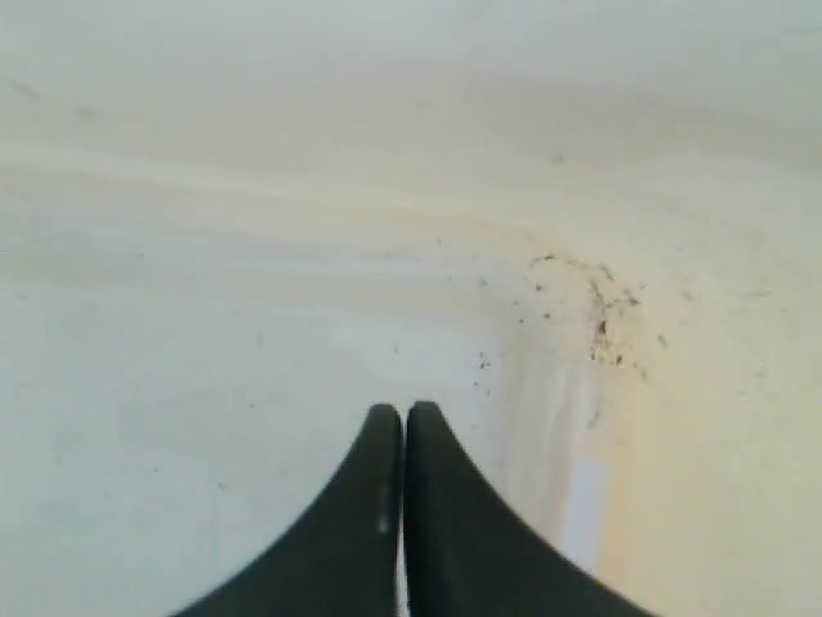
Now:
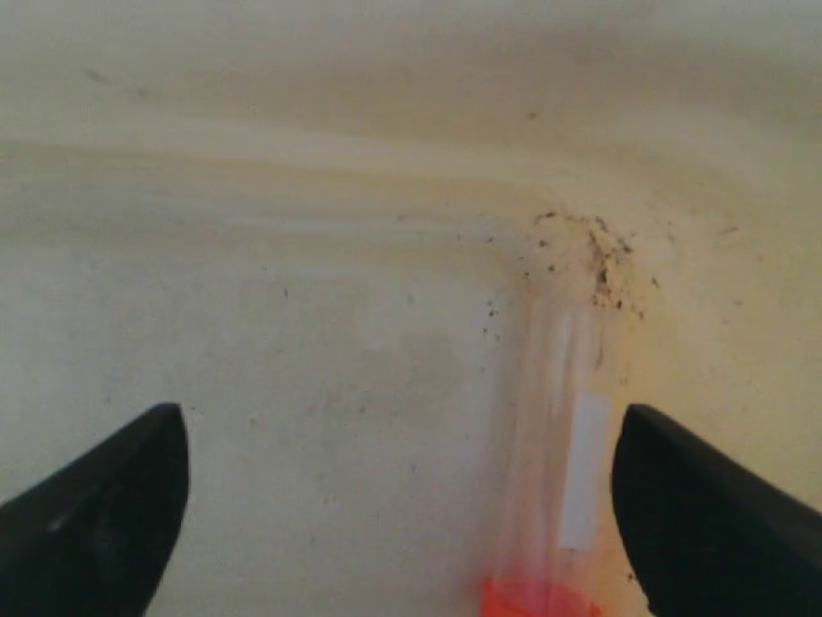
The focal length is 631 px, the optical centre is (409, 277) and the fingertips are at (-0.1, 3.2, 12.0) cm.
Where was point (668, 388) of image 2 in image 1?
[671, 456]
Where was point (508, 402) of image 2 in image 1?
[499, 464]
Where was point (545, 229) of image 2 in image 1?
[542, 272]
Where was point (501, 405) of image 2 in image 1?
[491, 467]
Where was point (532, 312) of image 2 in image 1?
[525, 365]
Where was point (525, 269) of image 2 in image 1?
[520, 315]
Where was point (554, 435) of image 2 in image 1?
[546, 502]
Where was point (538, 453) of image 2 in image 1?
[531, 522]
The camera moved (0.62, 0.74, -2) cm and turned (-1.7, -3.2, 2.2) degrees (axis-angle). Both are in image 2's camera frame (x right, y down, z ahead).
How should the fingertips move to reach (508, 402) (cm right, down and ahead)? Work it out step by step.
In image 1: (499, 464)
Lens distortion: small
Corrected for the turn = (499, 464) rotated by (1.7, 3.2, -2.2) degrees = (541, 441)
Shift in y = 441 - 402 = 39 px
Pixels from centre = 441 - 277 = 164 px
Depth = (focal length * move down - pixels from centre * move ahead) / shift = (631 * 0.74 - 164 * (-2)) / 39 = (466.94 - (-328)) / 39 = 794.94 / 39 = 20.4 cm
Right of the camera = (x - centre x) * depth / focal length = (508 - 409) * 20.4 / 631 = 3.2 cm
Down from the camera = (y - centre y) * depth / focal length = (402 - 277) * 20.4 / 631 = 4.0 cm
Offset = (right, down, depth) - fingertips = (3.2, 4.0, 20.4) - (-0.1, 3.2, 12.0) = (3.3, 0.8, 8.4) cm
Would closing now pinch that exact spot? no
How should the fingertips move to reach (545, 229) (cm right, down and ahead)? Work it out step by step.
In image 1: (542, 272)
Lens distortion: small
Corrected for the turn = (542, 272) rotated by (1.7, 3.2, -2.2) degrees = (579, 247)
Shift in x = 579 - 545 = 34 px
Pixels from centre = 579 - 409 = 170 px
Depth = (focal length * move right - pixels from centre * move ahead) / shift = (631 * 0.62 - 170 * (-2)) / 34 = (391.22 - (-340)) / 34 = 731.22 / 34 = 21.5 cm
Right of the camera = (x - centre x) * depth / focal length = (545 - 409) * 21.5 / 631 = 4.6 cm
Down from the camera = (y - centre y) * depth / focal length = (229 - 277) * 21.5 / 631 = -1.6 cm
Offset = (right, down, depth) - fingertips = (4.6, -1.6, 21.5) - (-0.1, 3.2, 12.0) = (4.7, -4.8, 9.5) cm
Would closing now pinch that exact spot? no
